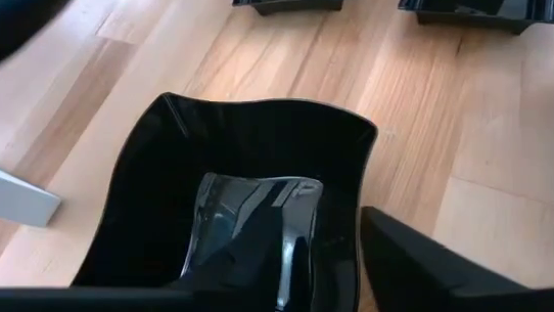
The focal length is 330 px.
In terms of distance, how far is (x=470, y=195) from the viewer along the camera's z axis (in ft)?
0.399

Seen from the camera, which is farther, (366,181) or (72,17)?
(72,17)

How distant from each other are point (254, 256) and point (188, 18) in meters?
0.170

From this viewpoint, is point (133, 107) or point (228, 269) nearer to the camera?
point (228, 269)

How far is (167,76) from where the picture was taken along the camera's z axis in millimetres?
183

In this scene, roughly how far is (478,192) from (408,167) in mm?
27

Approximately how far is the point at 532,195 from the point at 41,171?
222 millimetres

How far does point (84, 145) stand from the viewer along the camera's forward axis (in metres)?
0.175

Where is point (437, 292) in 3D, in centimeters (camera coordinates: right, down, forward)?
(2.9, 2.5, 5.8)

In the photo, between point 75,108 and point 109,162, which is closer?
point 109,162

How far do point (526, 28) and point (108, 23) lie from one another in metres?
0.227

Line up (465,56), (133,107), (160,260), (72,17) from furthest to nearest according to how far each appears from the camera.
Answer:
1. (72,17)
2. (133,107)
3. (465,56)
4. (160,260)

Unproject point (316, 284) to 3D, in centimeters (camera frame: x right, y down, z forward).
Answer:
(1.4, 4.4, 11.2)

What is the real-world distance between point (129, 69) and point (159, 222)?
0.108 meters

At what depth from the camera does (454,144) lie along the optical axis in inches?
5.17

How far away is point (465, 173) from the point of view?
0.125m

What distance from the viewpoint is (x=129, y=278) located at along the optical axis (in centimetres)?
11.1

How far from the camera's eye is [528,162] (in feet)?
0.399

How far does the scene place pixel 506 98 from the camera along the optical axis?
134mm

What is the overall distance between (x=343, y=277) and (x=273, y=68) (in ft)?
0.350

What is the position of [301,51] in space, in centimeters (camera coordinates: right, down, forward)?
(1.2, -5.3, 17.0)

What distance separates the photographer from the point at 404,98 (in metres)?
0.145

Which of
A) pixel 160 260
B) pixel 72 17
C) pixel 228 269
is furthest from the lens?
pixel 72 17
